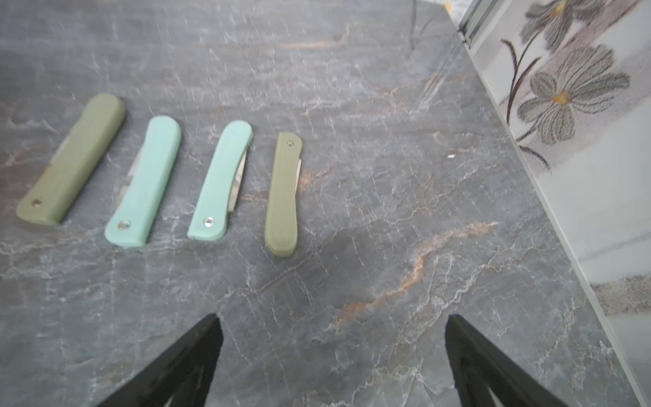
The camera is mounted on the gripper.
I can touch the mint knife at (x=144, y=181) with my fingertips by moving 134 millimetres to the left, 24 millimetres up and 87 millimetres forward.
Aligning the claw with the olive knife at (x=72, y=158) in the gripper's own frame takes 188 millimetres to the left and 37 millimetres up.
The remaining forward travel before the fingers are even with the olive knife at (x=72, y=158) is 95 millimetres.
